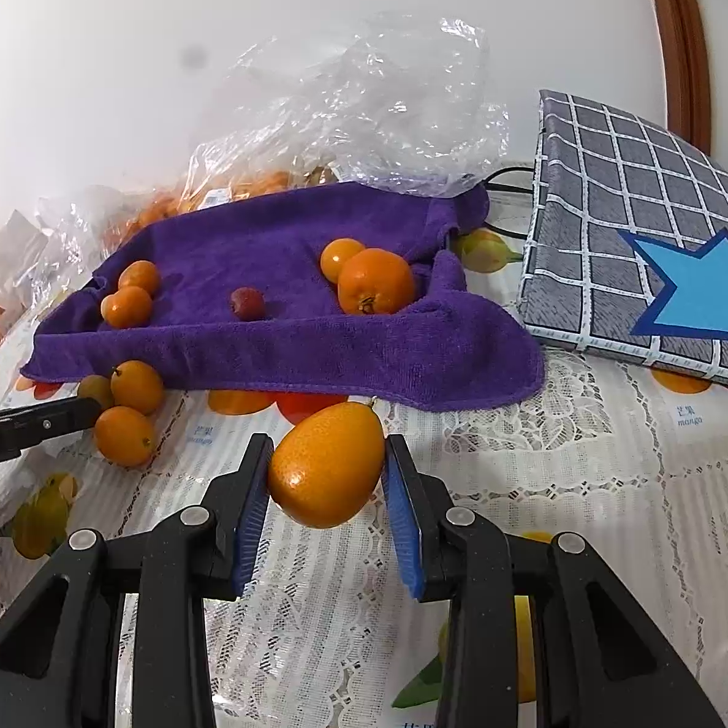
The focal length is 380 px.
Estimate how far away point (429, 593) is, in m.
0.064
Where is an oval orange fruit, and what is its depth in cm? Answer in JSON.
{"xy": [328, 463], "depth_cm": 10.0}
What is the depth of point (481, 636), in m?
0.044
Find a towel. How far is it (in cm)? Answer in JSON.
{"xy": [296, 324], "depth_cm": 17.5}
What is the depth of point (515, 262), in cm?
23.7
